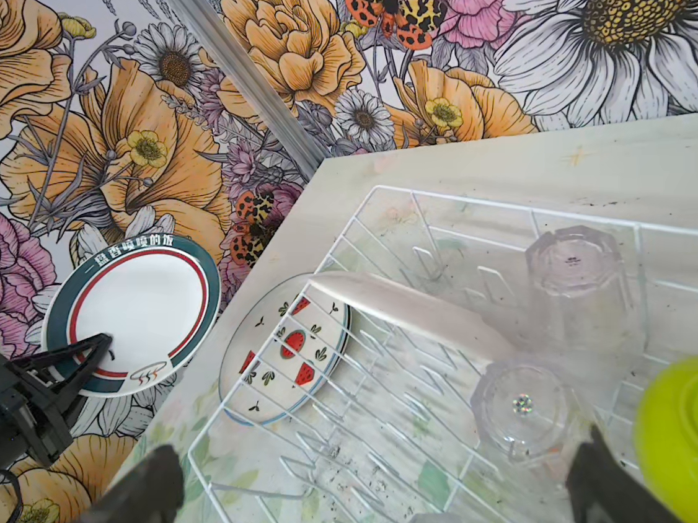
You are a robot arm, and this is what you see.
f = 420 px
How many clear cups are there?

There are two clear cups.

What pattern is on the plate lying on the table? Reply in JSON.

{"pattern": "watermelon slices and leaves"}

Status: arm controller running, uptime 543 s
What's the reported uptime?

543 s

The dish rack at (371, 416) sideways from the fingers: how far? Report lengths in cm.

Right 0.1 centimetres

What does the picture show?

A tilted view of a table with a white wire rack holding dishes, a patterned plate beside it, and a black robot gripper holding another plate in front of a floral backdrop.

